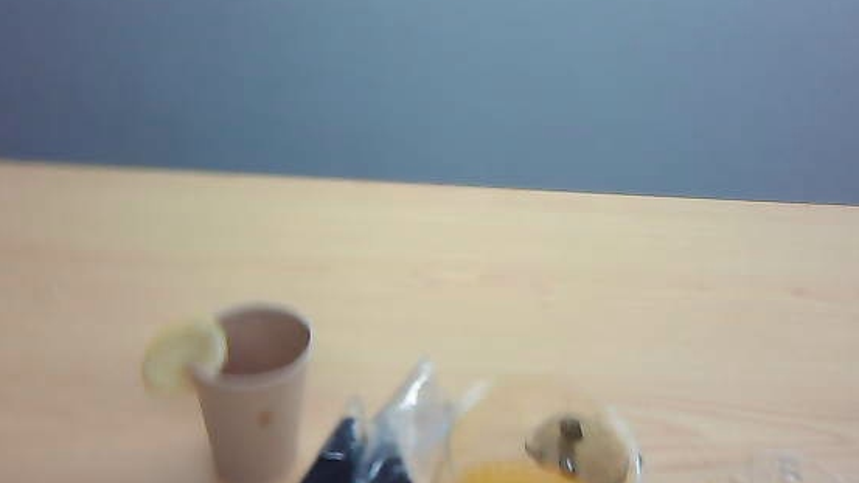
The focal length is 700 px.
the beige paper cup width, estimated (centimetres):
6.3
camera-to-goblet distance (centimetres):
27.9
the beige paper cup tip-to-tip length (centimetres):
10.9
